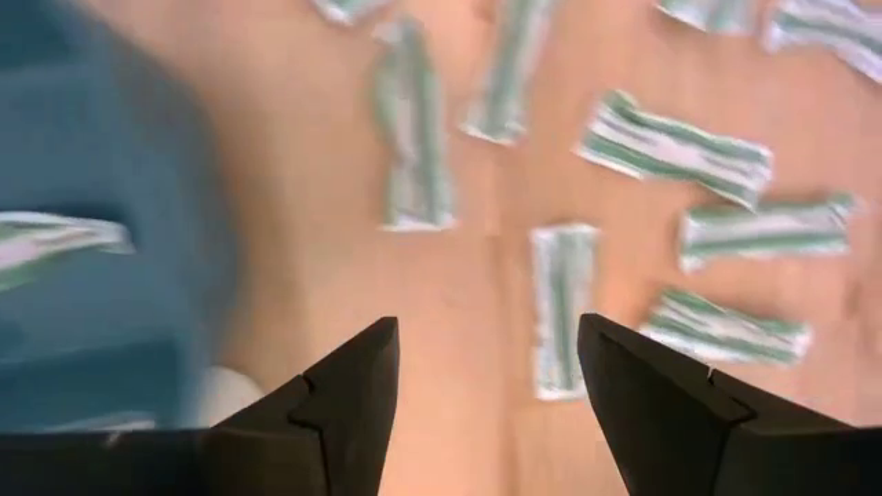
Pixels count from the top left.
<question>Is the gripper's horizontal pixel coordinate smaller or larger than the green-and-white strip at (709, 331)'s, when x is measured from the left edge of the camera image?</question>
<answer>smaller</answer>
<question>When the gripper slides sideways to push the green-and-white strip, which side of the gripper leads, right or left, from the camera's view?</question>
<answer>right</answer>
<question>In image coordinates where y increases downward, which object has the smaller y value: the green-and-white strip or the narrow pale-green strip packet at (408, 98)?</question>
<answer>the narrow pale-green strip packet</answer>
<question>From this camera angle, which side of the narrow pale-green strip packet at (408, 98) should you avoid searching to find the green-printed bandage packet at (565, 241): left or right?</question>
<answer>left</answer>
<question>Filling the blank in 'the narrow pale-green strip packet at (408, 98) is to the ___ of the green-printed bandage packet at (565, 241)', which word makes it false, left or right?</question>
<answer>right</answer>
